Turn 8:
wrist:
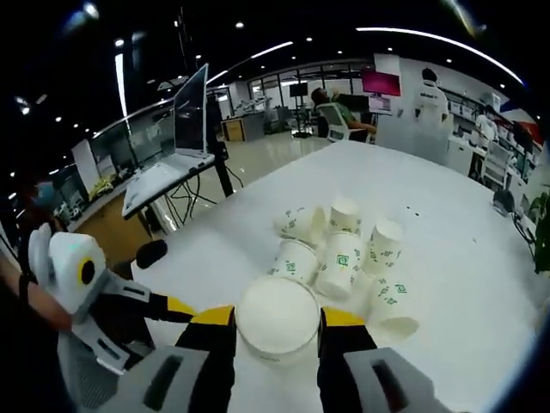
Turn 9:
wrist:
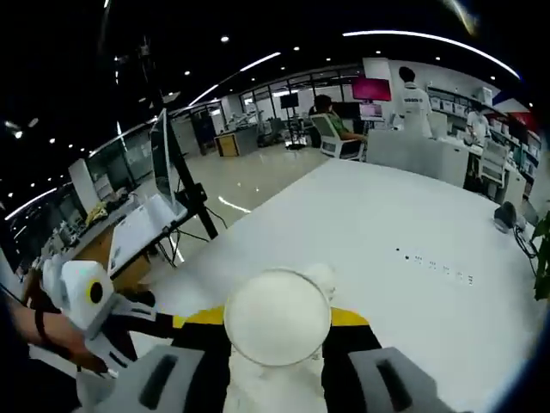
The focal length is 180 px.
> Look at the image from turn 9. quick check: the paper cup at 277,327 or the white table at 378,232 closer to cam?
The paper cup
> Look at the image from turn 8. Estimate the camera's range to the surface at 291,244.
Around 10.3 inches
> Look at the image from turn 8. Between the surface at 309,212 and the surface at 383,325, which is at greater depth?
The surface at 309,212
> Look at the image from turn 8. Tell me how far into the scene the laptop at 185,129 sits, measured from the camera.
Around 17.8 inches
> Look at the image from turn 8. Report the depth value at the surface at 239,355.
Around 7.7 inches
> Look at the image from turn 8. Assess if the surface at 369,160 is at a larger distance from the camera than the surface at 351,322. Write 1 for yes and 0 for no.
1
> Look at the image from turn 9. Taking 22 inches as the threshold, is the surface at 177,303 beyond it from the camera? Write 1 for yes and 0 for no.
0
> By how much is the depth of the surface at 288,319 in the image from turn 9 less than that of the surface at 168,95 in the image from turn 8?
143.7 inches
